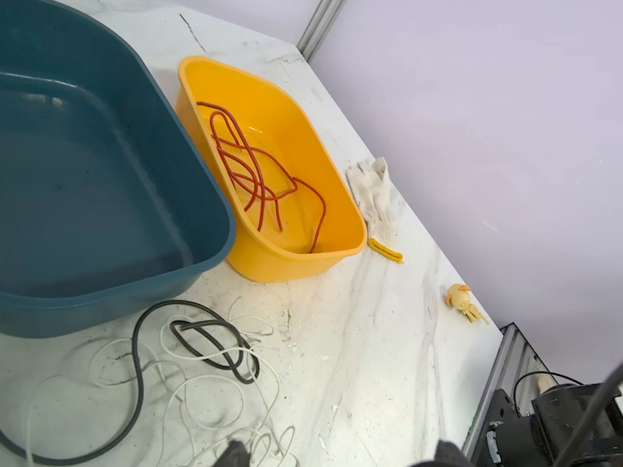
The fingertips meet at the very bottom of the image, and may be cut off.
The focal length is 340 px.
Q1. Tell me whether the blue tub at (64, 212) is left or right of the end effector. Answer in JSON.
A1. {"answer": "left"}

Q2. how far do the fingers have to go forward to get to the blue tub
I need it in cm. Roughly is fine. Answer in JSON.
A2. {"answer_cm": 19}

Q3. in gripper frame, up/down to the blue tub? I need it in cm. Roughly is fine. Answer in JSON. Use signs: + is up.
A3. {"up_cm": 1}

